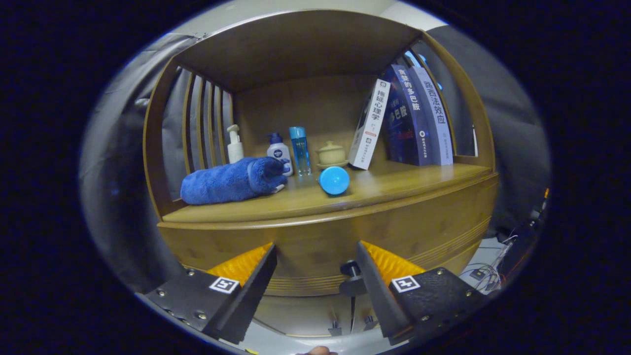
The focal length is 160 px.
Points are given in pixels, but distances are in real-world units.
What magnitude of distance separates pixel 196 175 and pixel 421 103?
0.438 meters

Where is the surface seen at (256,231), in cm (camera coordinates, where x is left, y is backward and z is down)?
(5.9, -13.9, 5.1)

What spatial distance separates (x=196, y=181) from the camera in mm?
198

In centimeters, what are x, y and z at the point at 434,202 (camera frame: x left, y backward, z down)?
(-12.4, -13.8, 2.2)

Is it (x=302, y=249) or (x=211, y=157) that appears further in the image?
(x=211, y=157)

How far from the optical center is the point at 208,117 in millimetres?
307

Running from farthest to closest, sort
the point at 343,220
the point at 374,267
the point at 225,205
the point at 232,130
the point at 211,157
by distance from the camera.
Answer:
the point at 232,130, the point at 211,157, the point at 225,205, the point at 343,220, the point at 374,267

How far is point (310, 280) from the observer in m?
0.148

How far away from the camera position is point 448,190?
0.140 m

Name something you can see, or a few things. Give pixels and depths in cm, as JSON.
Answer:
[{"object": "drawer", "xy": [315, 246], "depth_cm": 14.2}, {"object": "plush rolled blue towel", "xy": [231, 180], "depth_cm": 19.5}, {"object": "glossy wooden desk", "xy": [394, 189], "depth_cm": 15.6}, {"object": "round blue ball", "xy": [334, 180], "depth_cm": 16.3}, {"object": "small lidded ceramic jar", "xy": [331, 153], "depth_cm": 38.1}]

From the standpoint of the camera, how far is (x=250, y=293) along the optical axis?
0.067 m

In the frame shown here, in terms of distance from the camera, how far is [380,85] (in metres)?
0.278

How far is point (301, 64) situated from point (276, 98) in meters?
0.158

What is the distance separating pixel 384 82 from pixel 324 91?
227 millimetres

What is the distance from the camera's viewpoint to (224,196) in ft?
0.661

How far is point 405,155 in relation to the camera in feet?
1.080

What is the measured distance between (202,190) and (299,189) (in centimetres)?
14.9

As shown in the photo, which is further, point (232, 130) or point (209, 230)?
point (232, 130)
